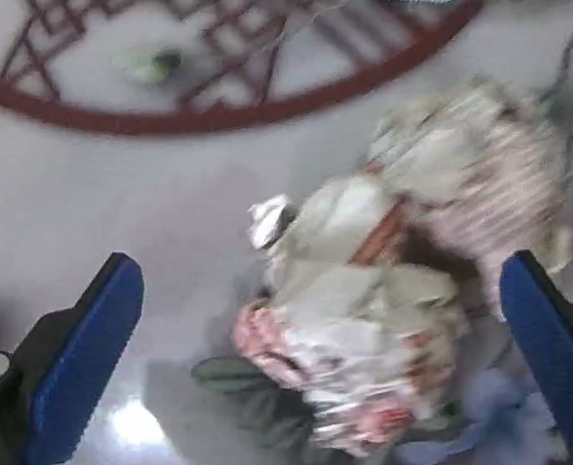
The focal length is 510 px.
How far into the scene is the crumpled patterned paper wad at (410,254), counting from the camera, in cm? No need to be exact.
16 centimeters
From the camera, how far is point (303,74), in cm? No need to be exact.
23 centimeters
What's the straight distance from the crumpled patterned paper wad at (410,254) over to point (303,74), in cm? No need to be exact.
11 centimeters
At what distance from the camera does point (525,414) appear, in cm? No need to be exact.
19 centimeters
